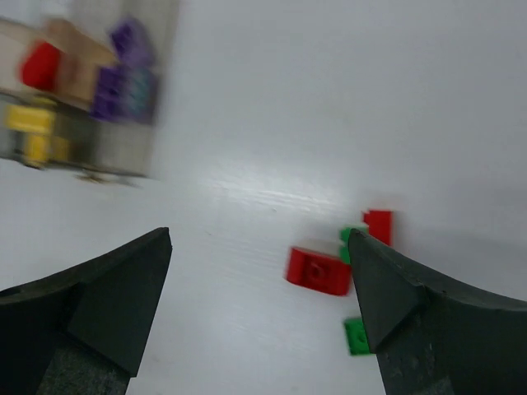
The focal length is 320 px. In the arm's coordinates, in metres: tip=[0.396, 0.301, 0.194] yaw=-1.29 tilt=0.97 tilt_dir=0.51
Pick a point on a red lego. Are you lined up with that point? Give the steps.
Red lego: pixel (314, 271)
Going straight down, the gripper lands at: (323, 226)
Gap right in the image: about -0.005 m
Gap up in the image: about -0.040 m
Image right, in the arm's axes = (cos(yaw), sin(yaw)) = (cos(-1.29), sin(-1.29)) = (0.277, -0.961)
Image up, in the arm's axes = (-sin(yaw), cos(yaw)) = (0.961, 0.277)
Move = gap right * image right + gap up * image up = -0.005 * (0.277, -0.961) + (-0.040) * (0.961, 0.277) = (-0.040, -0.006) m
New position = tip + move = (0.396, 0.301) + (-0.040, -0.006) = (0.356, 0.295) m
Length of the move = sqrt((-0.040)^2 + (-0.006)^2) = 0.040 m
Lined up (within 0.02 m)? 0.040 >= 0.02, so no
